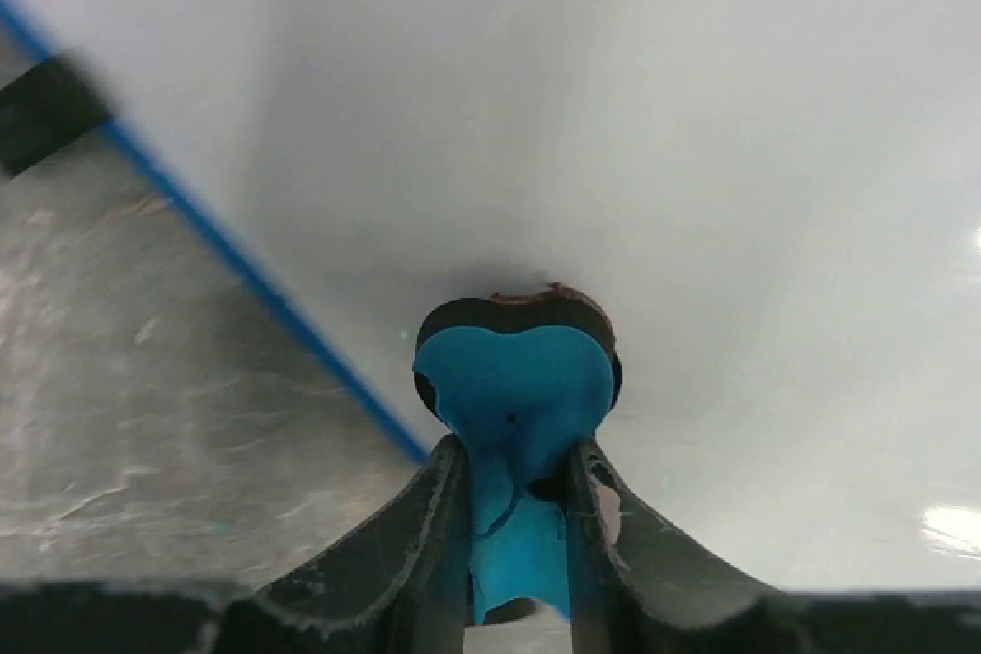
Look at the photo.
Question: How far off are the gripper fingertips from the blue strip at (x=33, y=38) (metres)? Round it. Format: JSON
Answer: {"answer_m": 0.14}

